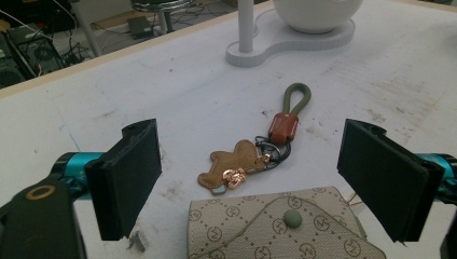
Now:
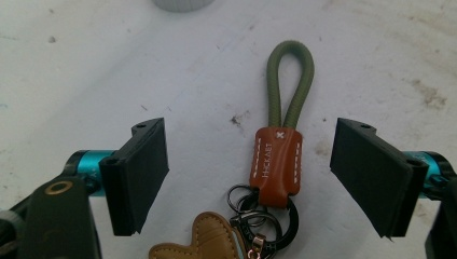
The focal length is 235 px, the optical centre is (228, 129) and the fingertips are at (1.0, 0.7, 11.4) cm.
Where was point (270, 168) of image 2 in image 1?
[279, 126]
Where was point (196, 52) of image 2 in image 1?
[247, 84]
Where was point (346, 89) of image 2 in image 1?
[328, 108]
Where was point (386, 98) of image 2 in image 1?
[350, 115]
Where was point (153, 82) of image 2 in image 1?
[221, 93]
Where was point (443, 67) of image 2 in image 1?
[386, 106]
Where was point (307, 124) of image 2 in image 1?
[303, 119]
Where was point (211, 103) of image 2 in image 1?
[252, 104]
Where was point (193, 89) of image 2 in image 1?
[243, 98]
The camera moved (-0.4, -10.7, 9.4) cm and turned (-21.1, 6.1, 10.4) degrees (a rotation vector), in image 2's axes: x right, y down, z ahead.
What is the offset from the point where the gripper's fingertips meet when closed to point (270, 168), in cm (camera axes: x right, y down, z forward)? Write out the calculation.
In image 1: (279, 126)
Lens distortion: small
With the camera's turn undone = (279, 126) rotated by (21.1, -6.1, -10.4) degrees = (247, 28)
Disparity in y = 28 - 168 = -140 px
Pixels from centre = 28 - 129 = -101 px
Depth = (focal length · move down - pixels from centre · move ahead) / disparity = (235 · (-10.7) - (-101) · 9.4) / (-140) = (-2514.5 - (-949.4)) / (-140) = -1565.1 / (-140) = 11.2 cm
Right of the camera = (x - centre x) · depth / focal length = (270 - 228) · 11.2 / 235 = 2.0 cm
Down from the camera = (y - centre y) · depth / focal length = (168 - 129) · 11.2 / 235 = 1.9 cm
From the fingertips = (right, down, depth) - fingertips = (2.0, 1.9, 11.2) - (1.0, 0.7, 11.4) = (1.0, 1.2, -0.2) cm
Between the fingers? yes
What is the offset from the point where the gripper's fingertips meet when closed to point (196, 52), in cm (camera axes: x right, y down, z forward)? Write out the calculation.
In image 1: (247, 84)
Lens distortion: small
With the camera's turn undone = (247, 84) rotated by (21.1, -6.1, -10.4) degrees = (204, -18)
Disparity in y = -18 - 52 = -70 px
Pixels from centre = -18 - 129 = -147 px
Depth = (focal length · move down - pixels from centre · move ahead) / disparity = (235 · (-10.7) - (-147) · 9.4) / (-70) = (-2514.5 - (-1381.8)) / (-70) = -1132.7 / (-70) = 16.2 cm
Right of the camera = (x - centre x) · depth / focal length = (196 - 228) · 16.2 / 235 = -2.2 cm
Down from the camera = (y - centre y) · depth / focal length = (52 - 129) · 16.2 / 235 = -5.3 cm
From the fingertips = (right, down, depth) - fingertips = (-2.2, -5.3, 16.2) - (1.0, 0.7, 11.4) = (-3.2, -6.0, 4.8) cm
Between the fingers? no
